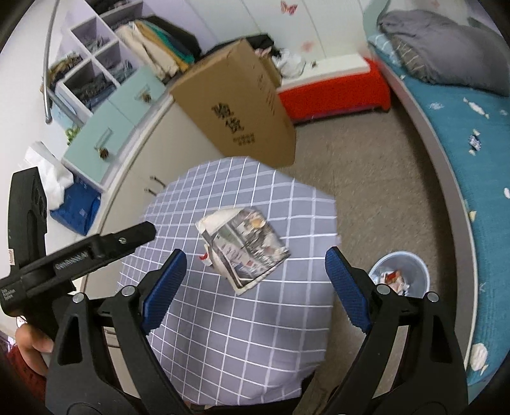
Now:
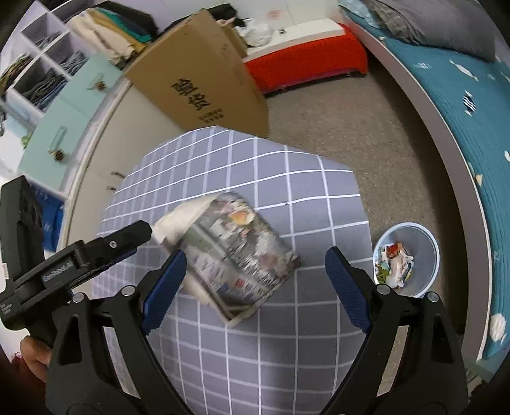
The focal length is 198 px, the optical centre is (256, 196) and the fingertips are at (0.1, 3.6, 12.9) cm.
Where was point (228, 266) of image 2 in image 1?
[244, 252]
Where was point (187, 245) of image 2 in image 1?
[219, 237]
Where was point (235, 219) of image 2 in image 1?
[253, 223]
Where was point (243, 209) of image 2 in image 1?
[259, 218]
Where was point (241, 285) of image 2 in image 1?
[250, 264]
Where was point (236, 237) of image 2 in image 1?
[252, 235]
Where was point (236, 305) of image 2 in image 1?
[245, 277]
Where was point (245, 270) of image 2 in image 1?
[254, 255]
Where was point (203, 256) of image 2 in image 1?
[229, 245]
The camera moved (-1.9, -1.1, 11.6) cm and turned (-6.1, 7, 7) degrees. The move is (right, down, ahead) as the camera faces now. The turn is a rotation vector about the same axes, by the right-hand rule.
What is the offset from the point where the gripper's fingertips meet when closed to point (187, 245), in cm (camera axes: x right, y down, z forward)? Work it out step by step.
Match in image 1: (219, 237)
Lens distortion: too large to triangulate
Depth ≈ 19.9 cm
Right of the camera ≈ -7.4 cm
Down from the camera ≈ 5.3 cm
Offset = (right, down, depth) - fingertips = (-7.4, 5.3, 19.9) - (0.1, 3.6, 12.9) = (-7.5, 1.7, 7.0) cm
Between the fingers? no
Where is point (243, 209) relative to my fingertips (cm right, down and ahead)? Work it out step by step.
Match in image 1: (259, 218)
Lens distortion: too large to triangulate
Depth ≈ 19.7 cm
Right of the camera = (x - centre x) × depth / focal length = (243 - 256) × 19.7 / 198 = -1.3 cm
Down from the camera = (y - centre y) × depth / focal length = (209 - 196) × 19.7 / 198 = 1.3 cm
Offset = (right, down, depth) - fingertips = (-1.3, 1.3, 19.7) - (0.1, 3.6, 12.9) = (-1.4, -2.3, 6.8) cm
Between the fingers? no
